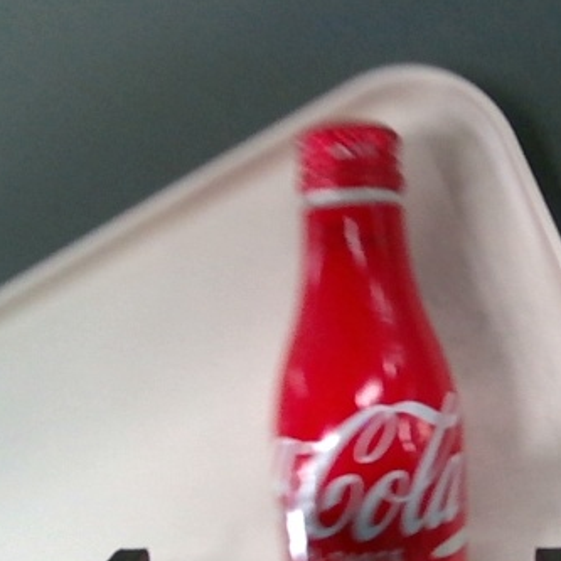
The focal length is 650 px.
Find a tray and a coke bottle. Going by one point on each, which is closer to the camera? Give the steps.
Tray: at (176, 312), depth ≈ 23.5 cm
Coke bottle: at (366, 425), depth ≈ 16.4 cm
Depths: 16.4 < 23.5
Closer: coke bottle
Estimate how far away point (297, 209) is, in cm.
22.1
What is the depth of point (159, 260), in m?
0.236
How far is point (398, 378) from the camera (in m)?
0.166
